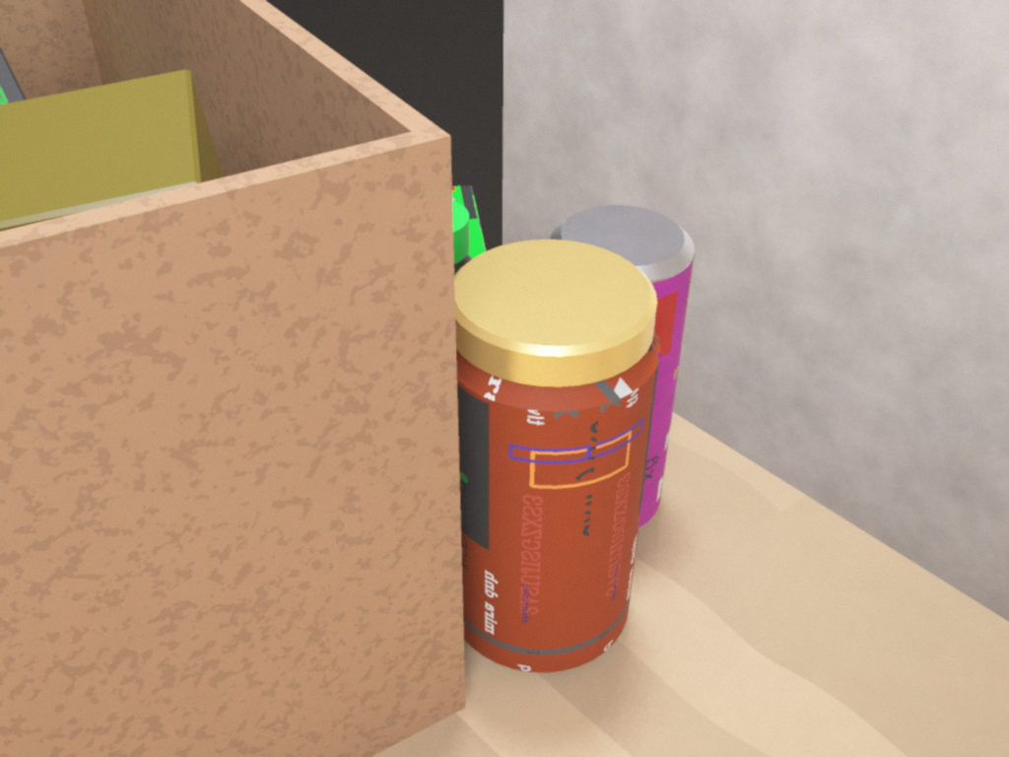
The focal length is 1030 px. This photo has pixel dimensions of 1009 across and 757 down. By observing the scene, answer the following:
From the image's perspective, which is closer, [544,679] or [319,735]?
[319,735]

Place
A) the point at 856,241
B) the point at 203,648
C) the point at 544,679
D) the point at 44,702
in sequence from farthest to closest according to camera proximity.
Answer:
the point at 856,241 > the point at 544,679 > the point at 203,648 > the point at 44,702

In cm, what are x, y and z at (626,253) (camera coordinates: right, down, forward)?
(4.3, -4.4, 36.4)

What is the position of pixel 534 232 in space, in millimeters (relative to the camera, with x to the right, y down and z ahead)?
(31, -151, 1058)

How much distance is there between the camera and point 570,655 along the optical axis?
1.222ft

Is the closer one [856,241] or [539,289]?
[539,289]

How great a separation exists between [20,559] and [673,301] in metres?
0.23

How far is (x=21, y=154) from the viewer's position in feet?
0.83

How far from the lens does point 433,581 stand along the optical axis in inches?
12.66

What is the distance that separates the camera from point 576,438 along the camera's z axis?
30.8 cm

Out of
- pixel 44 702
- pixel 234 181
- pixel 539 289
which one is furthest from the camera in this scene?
pixel 539 289

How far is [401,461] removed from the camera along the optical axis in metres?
0.29

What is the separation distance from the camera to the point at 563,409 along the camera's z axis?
30.1cm

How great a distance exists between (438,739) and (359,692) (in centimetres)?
4.5

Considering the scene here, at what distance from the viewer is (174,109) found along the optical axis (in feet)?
0.86

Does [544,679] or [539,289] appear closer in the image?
[539,289]

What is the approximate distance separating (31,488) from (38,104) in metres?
0.11

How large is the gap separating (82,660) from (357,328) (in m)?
0.11

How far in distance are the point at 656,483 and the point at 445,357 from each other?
0.18 meters

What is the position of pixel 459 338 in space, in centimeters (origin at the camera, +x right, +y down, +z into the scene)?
(-1.3, -1.2, 30.8)

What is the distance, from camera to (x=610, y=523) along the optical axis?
0.34 meters

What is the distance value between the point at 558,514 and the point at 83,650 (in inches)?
5.62

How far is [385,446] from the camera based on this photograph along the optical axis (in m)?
0.28
